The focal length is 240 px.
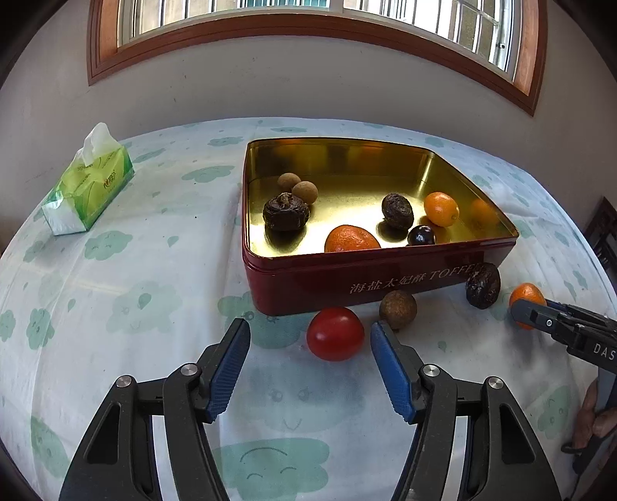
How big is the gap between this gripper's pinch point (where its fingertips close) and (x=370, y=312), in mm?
47

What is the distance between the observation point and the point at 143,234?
0.622 ft

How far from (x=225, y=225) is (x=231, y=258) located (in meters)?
0.043

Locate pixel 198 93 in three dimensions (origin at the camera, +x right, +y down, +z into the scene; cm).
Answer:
(-30.3, -45.5, 46.9)

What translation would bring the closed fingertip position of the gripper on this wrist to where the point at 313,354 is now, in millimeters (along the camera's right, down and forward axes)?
(2, 20, 2)

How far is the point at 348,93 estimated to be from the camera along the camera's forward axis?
50.8cm

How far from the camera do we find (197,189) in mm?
243

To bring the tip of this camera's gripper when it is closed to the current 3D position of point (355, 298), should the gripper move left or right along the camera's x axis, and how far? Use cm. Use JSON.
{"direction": "right", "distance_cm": 3.0}

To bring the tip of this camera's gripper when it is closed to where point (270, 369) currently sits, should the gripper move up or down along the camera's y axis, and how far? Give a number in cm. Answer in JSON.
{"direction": "down", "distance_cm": 2.7}

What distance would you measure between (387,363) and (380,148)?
25.3 centimetres

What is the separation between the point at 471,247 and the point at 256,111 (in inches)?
24.13

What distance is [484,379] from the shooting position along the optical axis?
11.7 cm

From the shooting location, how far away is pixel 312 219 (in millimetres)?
218

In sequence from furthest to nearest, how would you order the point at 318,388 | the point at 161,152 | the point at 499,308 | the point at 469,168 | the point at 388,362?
the point at 469,168, the point at 161,152, the point at 499,308, the point at 318,388, the point at 388,362

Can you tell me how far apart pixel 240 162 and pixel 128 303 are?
0.760 ft

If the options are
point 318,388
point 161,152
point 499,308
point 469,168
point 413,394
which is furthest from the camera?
point 469,168

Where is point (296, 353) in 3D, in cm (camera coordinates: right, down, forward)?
(-0.8, 5.4, 13.2)

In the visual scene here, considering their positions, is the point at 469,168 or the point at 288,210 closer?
the point at 288,210

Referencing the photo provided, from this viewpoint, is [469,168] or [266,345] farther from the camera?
[469,168]

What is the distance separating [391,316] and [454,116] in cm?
74.3

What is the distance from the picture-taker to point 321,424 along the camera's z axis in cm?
10.4

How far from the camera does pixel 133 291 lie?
14.7 centimetres

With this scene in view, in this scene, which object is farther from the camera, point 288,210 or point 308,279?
point 288,210

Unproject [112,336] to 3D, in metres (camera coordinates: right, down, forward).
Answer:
(-0.141, 0.054, 0.119)

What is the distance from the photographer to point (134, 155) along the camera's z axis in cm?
32.7

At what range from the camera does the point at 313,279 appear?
127 mm

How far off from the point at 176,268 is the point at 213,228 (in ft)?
0.171
